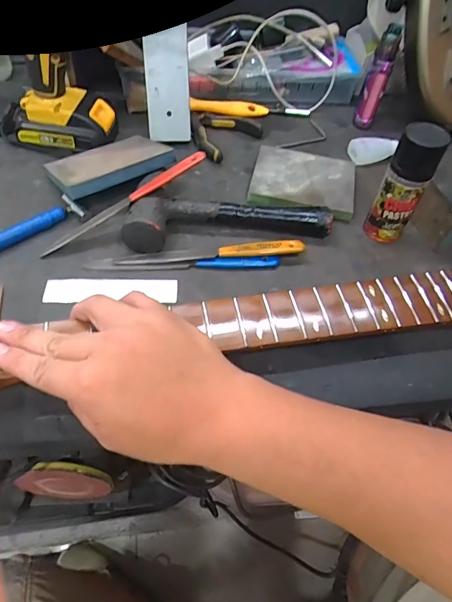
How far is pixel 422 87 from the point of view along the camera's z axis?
540 mm

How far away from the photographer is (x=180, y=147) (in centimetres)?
51.8

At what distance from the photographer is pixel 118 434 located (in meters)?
0.26

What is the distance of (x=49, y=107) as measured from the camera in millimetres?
471

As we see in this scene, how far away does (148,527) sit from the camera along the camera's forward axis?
3.051 feet

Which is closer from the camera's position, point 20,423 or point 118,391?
point 118,391

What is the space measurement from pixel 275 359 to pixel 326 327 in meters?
0.05

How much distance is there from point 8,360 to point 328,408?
0.741ft

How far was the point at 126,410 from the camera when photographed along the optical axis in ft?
0.84

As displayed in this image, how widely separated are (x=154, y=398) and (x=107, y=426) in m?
0.04

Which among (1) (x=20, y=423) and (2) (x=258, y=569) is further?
(2) (x=258, y=569)

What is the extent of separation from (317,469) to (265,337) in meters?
0.11

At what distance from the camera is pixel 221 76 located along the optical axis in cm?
56.1

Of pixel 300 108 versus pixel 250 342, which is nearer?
pixel 250 342

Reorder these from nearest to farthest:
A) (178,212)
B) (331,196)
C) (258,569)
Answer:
(178,212)
(331,196)
(258,569)

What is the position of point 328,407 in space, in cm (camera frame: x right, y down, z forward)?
(7.1, 7.3, 28.2)

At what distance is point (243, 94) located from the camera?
599mm

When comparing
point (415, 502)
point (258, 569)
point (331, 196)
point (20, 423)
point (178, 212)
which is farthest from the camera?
point (258, 569)

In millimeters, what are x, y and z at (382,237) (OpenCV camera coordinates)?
(167, -68, 442)

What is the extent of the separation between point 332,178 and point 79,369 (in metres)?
0.36

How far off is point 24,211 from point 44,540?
77.4cm

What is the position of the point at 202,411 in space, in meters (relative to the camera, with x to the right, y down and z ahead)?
(-0.015, 0.070, 0.262)

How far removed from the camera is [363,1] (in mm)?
571
